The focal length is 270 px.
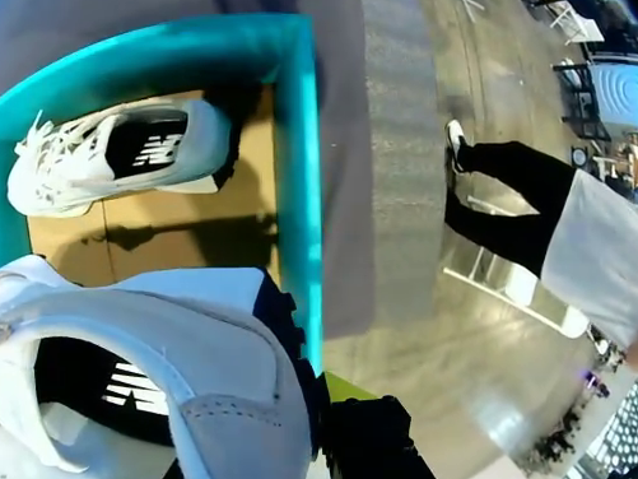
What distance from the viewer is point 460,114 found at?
48.29 inches

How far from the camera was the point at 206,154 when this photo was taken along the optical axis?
17.4cm

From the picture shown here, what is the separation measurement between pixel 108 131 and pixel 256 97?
0.166m

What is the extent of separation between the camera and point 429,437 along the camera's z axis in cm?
184.0

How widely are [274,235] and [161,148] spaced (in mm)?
156

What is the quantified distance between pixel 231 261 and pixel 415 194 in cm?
25.3

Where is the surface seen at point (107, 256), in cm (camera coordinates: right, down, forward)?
(-25.1, 1.3, 25.0)

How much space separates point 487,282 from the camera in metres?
1.496

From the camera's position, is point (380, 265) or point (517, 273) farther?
point (517, 273)

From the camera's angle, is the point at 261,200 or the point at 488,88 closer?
the point at 261,200

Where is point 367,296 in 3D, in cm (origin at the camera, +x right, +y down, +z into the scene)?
(6.7, 7.6, 36.0)

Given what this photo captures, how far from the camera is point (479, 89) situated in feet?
4.073

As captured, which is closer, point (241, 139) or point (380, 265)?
point (241, 139)

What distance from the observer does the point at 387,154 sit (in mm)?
326

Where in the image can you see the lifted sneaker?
[154,376]

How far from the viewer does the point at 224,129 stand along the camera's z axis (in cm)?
18.4

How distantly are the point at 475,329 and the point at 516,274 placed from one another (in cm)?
78.8

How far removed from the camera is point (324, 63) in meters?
0.280
